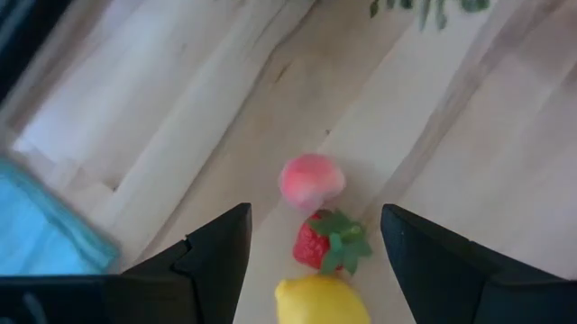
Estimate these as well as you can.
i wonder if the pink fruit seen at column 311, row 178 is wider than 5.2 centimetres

no

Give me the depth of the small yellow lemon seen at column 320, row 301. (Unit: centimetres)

~14.6 centimetres

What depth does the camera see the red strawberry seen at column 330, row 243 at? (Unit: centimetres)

~14.8 centimetres

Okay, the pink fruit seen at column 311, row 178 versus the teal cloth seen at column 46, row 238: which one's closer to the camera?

the pink fruit

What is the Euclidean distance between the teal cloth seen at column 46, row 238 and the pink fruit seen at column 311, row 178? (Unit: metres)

~0.174 metres

